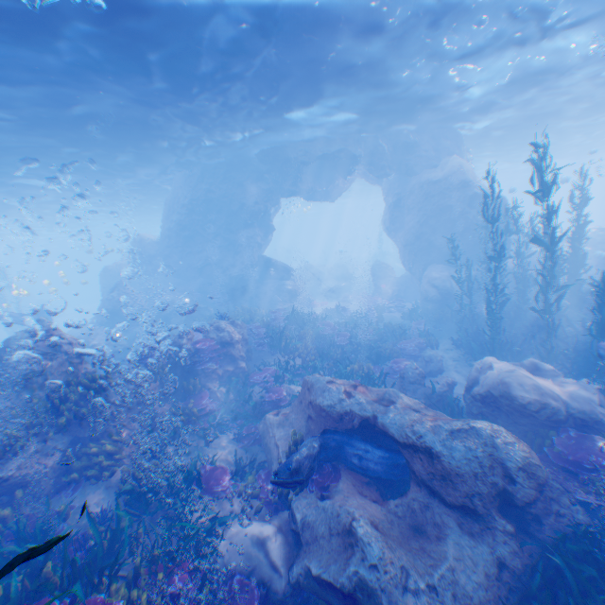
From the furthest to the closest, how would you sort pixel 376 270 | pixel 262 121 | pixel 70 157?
pixel 376 270
pixel 70 157
pixel 262 121

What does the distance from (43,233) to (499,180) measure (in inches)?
3082

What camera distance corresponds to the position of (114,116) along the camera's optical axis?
13.7 metres

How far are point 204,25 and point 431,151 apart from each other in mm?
17941

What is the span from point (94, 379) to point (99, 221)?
141 feet

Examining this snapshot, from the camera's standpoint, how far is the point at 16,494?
22.9ft

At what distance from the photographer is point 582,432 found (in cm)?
719

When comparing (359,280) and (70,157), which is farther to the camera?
(359,280)

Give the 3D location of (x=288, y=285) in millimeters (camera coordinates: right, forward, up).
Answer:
(-1158, 25562, 1478)

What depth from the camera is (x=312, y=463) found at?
6676 millimetres

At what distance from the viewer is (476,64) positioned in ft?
43.7

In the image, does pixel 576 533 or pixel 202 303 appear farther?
pixel 202 303

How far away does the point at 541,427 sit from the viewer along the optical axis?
782 cm

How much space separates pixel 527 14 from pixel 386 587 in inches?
662

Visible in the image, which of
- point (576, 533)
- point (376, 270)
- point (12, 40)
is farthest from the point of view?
point (376, 270)

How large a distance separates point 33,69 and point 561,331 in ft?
72.3

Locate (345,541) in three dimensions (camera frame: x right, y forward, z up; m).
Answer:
(0.81, 5.71, -4.50)

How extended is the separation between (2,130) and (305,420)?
59.8 ft

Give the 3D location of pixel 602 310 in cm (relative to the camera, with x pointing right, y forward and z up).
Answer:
(896, 903, -24)

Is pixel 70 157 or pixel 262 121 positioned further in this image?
pixel 70 157

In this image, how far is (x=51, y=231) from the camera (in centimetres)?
4553

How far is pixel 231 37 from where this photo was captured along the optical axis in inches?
378

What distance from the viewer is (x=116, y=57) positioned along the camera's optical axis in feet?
32.2
